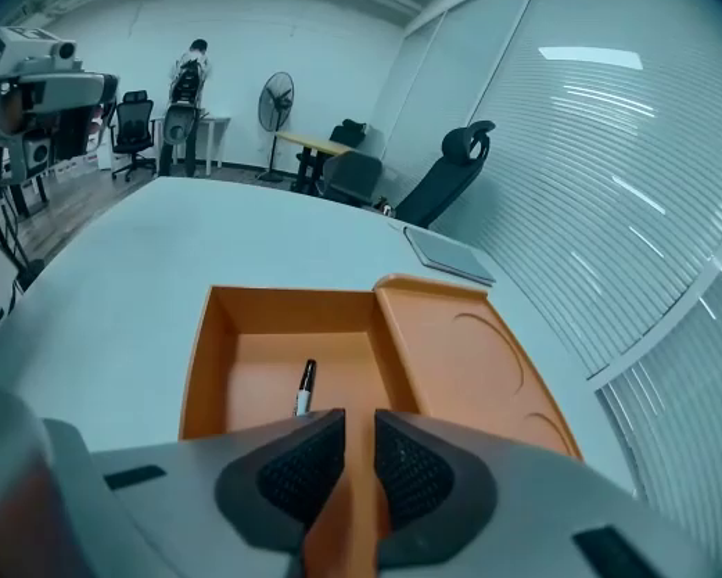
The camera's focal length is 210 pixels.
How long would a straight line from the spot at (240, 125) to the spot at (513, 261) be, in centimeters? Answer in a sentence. The vector from the spot at (240, 125) to the spot at (513, 261) has a length of 354.4 centimeters.
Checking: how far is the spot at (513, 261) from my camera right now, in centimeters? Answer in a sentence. From where the picture was taken, the spot at (513, 261) is about 62.9 centimeters away.
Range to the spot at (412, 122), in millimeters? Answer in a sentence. Along the camera's viewing axis, the spot at (412, 122) is 1415 millimeters out.
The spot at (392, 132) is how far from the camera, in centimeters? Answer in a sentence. Seen from the camera, the spot at (392, 132) lies at a depth of 174.7 centimeters.
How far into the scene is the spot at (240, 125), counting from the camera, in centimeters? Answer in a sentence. Relative to the camera, the spot at (240, 125) sits at a depth of 229.9 centimeters.
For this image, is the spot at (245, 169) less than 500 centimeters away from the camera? Yep
